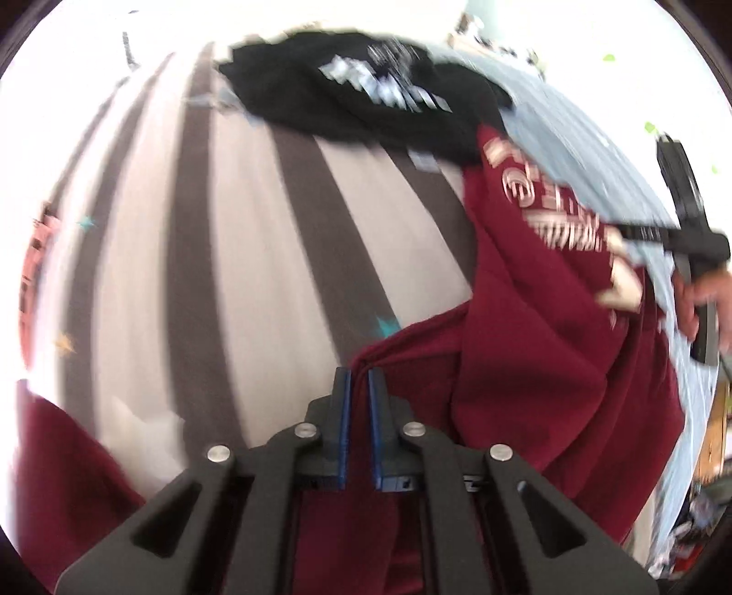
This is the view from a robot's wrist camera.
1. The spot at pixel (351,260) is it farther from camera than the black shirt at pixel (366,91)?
no
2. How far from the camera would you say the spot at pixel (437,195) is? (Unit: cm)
23.3
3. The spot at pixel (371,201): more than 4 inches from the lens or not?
yes
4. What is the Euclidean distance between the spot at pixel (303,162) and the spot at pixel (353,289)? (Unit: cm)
13.5
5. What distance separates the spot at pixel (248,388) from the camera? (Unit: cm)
14.6
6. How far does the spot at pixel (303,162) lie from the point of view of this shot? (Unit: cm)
22.7
